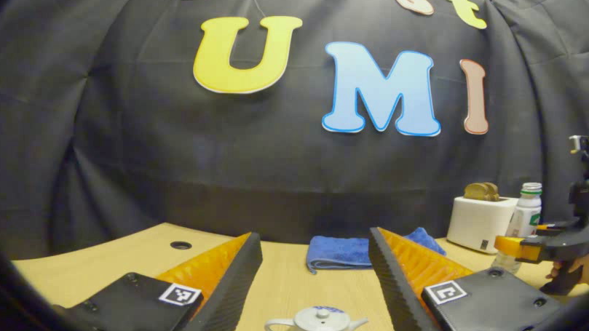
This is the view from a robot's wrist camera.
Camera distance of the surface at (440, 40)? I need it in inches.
24 in
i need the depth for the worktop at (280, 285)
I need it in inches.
16 in
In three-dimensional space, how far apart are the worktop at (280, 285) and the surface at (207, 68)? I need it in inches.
27 in
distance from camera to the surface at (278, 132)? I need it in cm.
62 cm
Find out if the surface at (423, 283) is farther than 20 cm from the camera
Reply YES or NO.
NO
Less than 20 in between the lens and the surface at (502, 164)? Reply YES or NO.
NO
